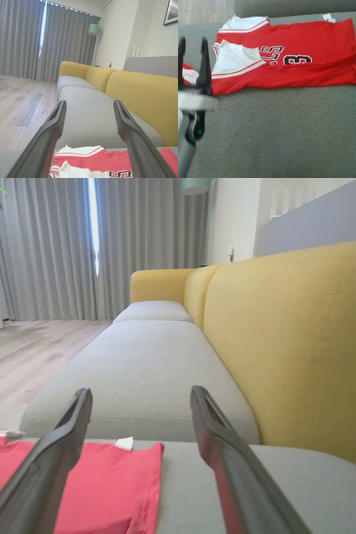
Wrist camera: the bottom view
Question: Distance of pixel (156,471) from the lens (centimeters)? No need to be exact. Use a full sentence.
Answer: In camera coordinates, pixel (156,471) has a depth of 30 cm.

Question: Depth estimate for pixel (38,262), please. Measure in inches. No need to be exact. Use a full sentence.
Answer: The range from the camera to pixel (38,262) is 128 in.

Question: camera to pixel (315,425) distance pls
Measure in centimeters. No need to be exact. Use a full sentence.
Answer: The range from the camera to pixel (315,425) is 49 cm.

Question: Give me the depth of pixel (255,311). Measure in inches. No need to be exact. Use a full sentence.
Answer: Pixel (255,311) has a depth from the camera of 27 in.

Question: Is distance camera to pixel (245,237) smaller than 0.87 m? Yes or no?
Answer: No.

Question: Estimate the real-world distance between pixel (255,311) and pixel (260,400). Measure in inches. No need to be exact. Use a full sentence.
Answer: Measured point to point, pixel (255,311) and pixel (260,400) are 9 in apart.

